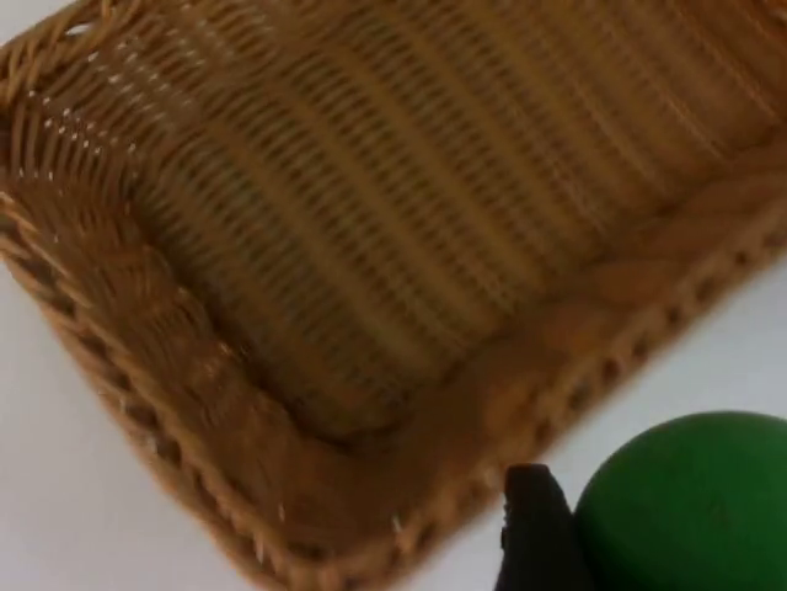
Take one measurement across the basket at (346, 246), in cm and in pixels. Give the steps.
True size ≈ 19.7 cm
Opposite edges: (32, 295), (721, 295)
Size in pixels = 721 − 32 = 689 px
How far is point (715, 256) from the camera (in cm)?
22.2
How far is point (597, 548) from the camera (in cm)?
8.9
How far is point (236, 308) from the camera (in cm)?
26.3
